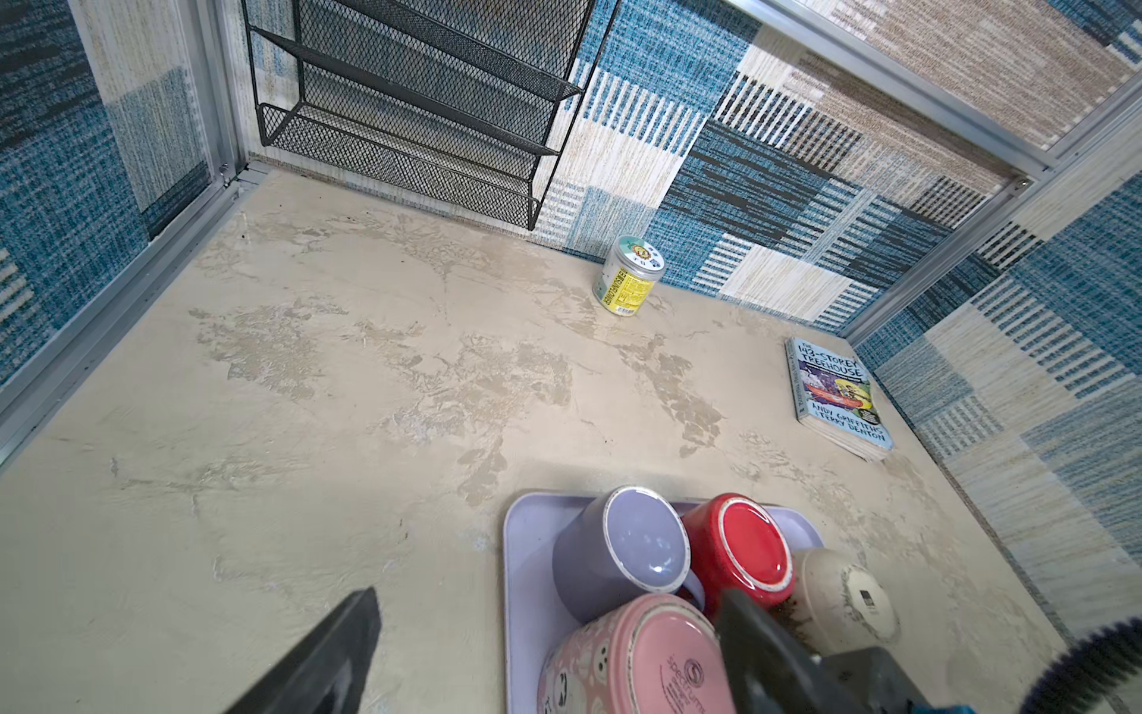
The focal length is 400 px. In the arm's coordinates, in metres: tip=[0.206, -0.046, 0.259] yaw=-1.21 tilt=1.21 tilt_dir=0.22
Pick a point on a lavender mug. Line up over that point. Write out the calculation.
Lavender mug: pixel (620, 556)
Going straight down, the gripper lands at: (417, 672)
Gap right in the picture ≈ 0.120 m
Gap up in the picture ≈ 0.058 m
Picture right, in the arm's axes = (cos(yaw), sin(yaw)) = (cos(-1.21), sin(-1.21)) = (0.353, -0.936)
Picture up, in the arm's axes = (-sin(yaw), cos(yaw)) = (0.936, 0.353)
Move = gap right * picture right + gap up * picture up = 0.120 * (0.353, -0.936) + 0.058 * (0.936, 0.353) = (0.097, -0.092) m
Goal = tip + move = (0.206, -0.046) + (0.097, -0.092) = (0.303, -0.138) m
Length of the move = sqrt(0.097^2 + (-0.092)^2) = 0.134 m
Lined up to begin with (within 0.02 m)? 0.134 >= 0.02, so no
